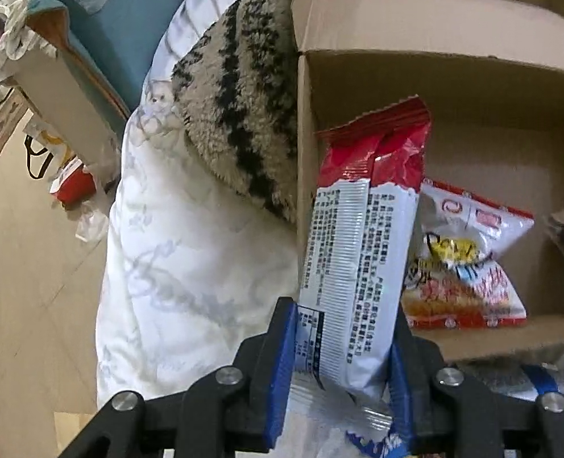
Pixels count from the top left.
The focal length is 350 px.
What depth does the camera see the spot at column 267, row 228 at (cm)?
32 cm
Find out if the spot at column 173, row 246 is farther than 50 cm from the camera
No
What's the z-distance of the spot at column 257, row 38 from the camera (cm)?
27 cm
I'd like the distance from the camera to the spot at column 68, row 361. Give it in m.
0.82 m
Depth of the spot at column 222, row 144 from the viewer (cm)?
28 cm
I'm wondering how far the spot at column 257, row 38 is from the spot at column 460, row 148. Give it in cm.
20 cm
